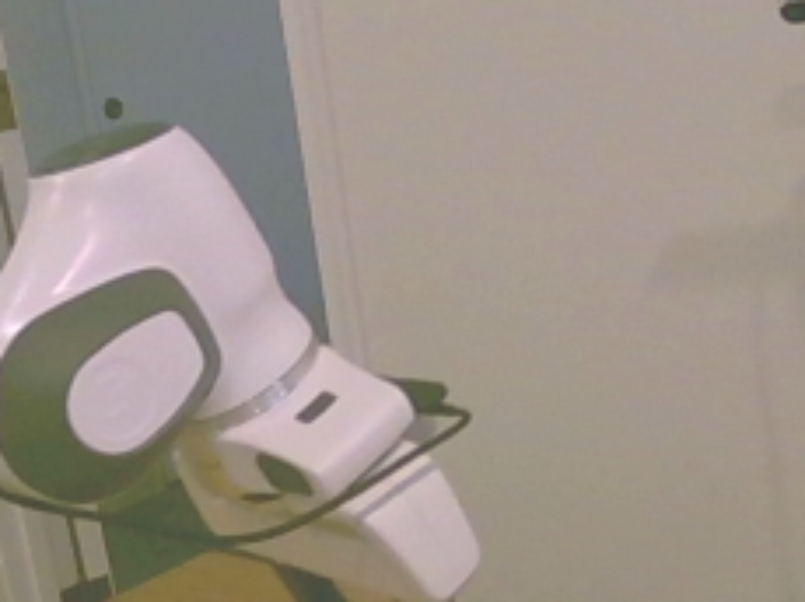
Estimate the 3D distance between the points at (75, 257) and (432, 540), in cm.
20.7
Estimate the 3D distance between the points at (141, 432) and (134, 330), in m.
0.04
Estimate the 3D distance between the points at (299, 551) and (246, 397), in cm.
11.7
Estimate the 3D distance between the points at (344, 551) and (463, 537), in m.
0.07
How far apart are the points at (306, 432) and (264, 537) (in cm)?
12.6
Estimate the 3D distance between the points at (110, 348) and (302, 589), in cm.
25.5
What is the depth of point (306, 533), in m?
0.70
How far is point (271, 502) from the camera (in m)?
0.68
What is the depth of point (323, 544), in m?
0.70
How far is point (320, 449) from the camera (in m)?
0.63
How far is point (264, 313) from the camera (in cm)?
64.3
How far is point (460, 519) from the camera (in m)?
0.66
